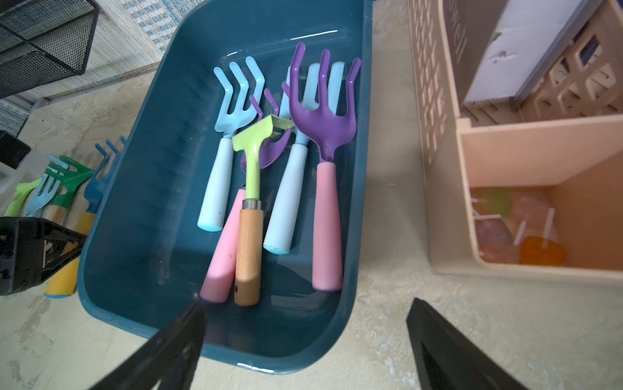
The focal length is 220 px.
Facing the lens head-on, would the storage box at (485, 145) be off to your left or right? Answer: left
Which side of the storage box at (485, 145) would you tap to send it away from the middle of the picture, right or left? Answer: left
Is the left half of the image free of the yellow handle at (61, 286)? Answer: no
